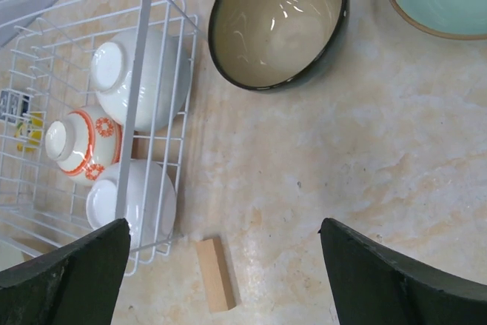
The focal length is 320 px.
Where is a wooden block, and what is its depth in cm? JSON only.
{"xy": [212, 262], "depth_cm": 33.9}
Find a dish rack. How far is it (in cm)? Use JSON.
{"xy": [24, 200], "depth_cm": 58.3}
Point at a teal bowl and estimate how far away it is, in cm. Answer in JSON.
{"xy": [467, 20], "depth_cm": 23.3}
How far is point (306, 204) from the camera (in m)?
0.303
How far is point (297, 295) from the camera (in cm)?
30.3
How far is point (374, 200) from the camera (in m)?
0.272
